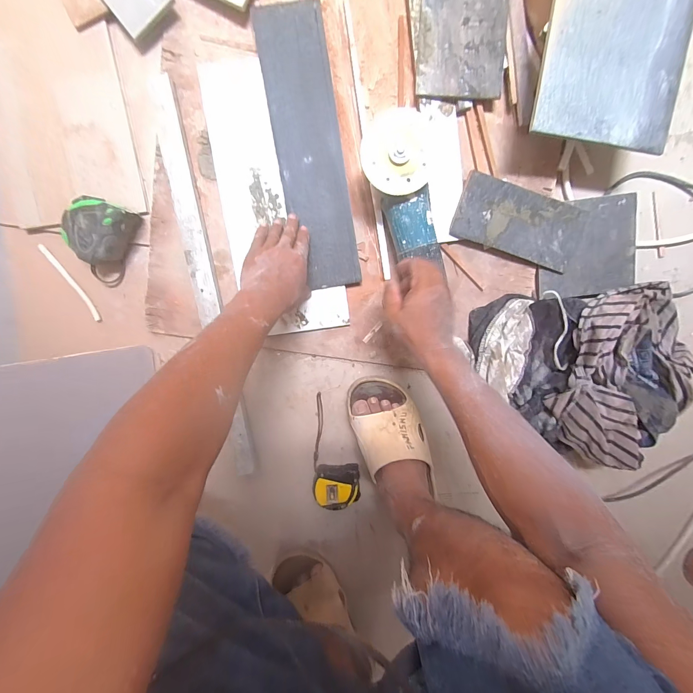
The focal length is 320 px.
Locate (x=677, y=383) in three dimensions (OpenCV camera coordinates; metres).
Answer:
(0.512, 0.057, 0.496)

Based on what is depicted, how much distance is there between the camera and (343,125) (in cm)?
48.5

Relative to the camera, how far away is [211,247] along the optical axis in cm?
50.0

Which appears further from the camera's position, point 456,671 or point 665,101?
point 665,101

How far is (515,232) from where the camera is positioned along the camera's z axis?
1.634 feet

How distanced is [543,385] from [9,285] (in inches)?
33.76

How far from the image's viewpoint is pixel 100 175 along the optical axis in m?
0.48

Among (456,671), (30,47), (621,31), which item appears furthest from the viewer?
(30,47)

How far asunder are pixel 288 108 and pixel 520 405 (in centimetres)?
57.5

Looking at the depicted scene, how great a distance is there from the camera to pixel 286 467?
22.29 inches

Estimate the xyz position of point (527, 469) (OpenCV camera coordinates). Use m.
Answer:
(0.176, 0.120, 0.311)

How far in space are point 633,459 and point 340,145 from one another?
64.1 centimetres

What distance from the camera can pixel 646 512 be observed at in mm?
627

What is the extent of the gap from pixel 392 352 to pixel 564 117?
1.286 feet

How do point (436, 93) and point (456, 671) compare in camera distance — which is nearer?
point (456, 671)

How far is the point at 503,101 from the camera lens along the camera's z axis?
0.48m

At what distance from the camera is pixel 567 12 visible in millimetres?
403

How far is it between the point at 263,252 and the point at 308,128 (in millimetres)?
214

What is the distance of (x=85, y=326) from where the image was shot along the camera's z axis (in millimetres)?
506

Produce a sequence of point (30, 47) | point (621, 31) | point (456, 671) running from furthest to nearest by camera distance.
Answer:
point (30, 47) → point (621, 31) → point (456, 671)

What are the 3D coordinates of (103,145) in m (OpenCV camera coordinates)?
(-0.358, -0.297, 0.472)

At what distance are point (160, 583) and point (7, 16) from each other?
74.7 centimetres
